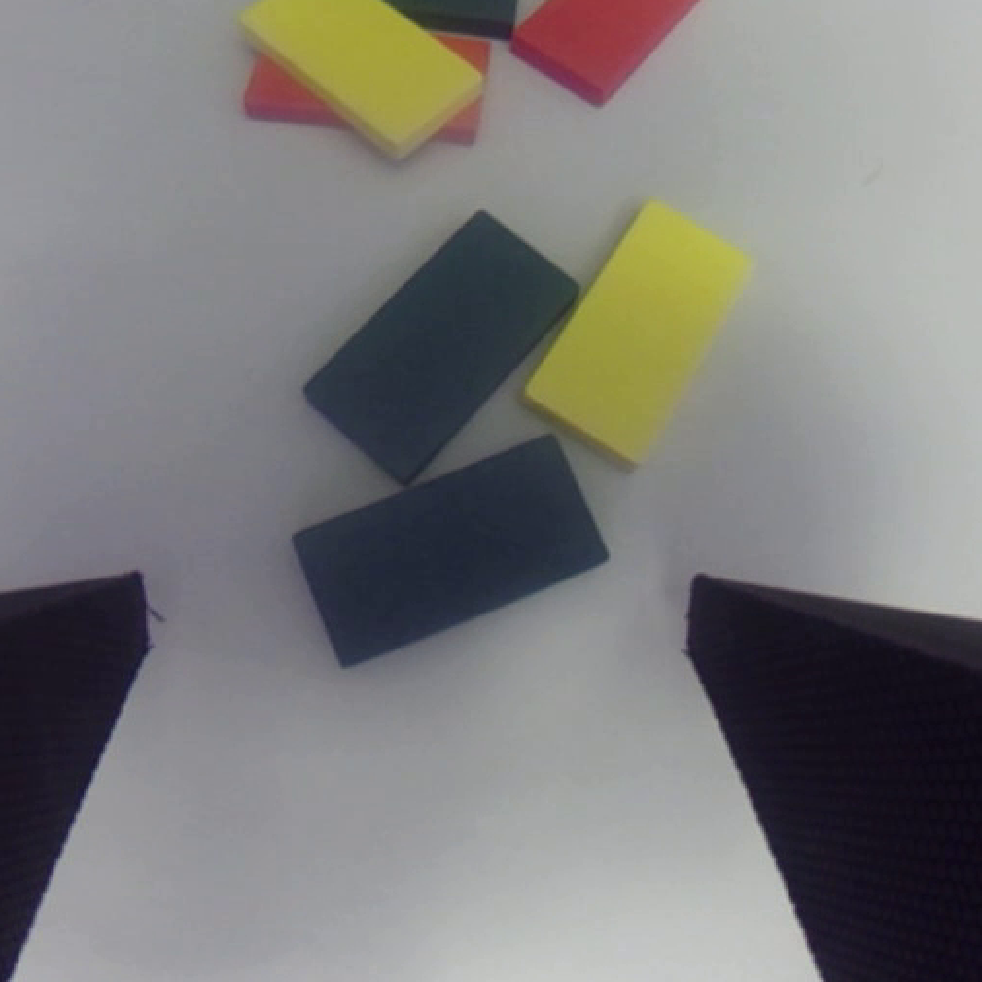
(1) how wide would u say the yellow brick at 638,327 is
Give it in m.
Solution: About 0.021 m.
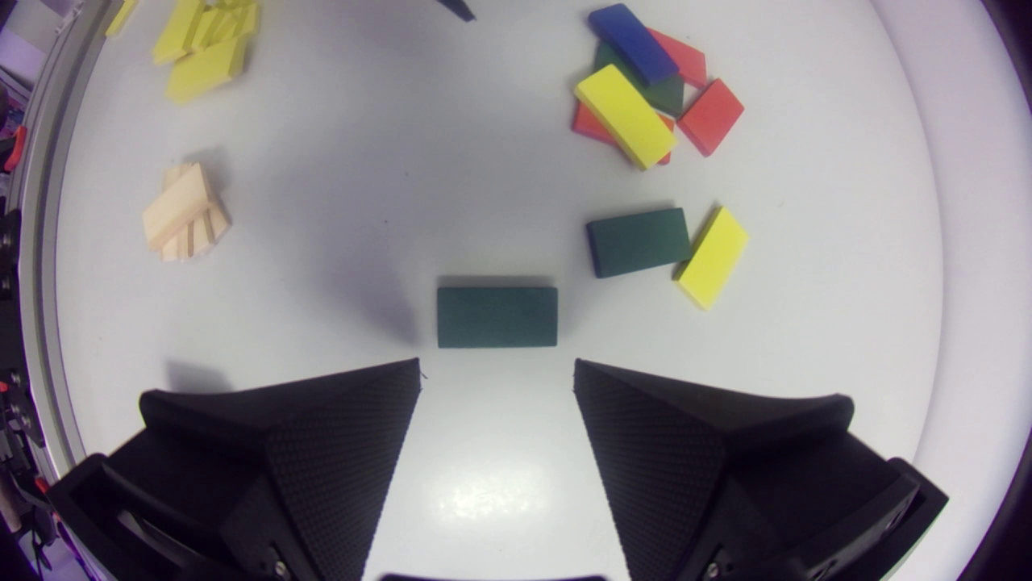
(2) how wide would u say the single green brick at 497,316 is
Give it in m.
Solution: About 0.021 m.
